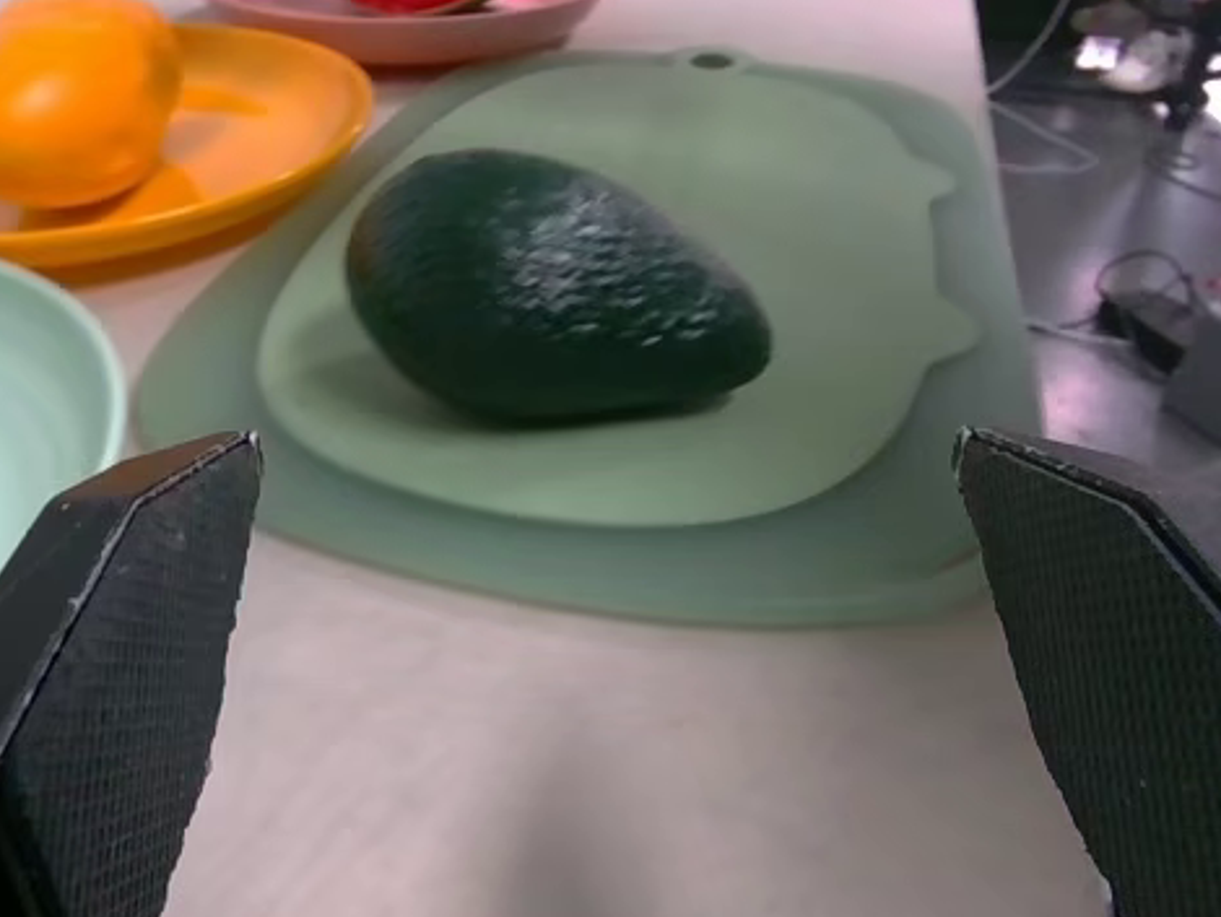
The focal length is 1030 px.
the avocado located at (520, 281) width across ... 6 cm
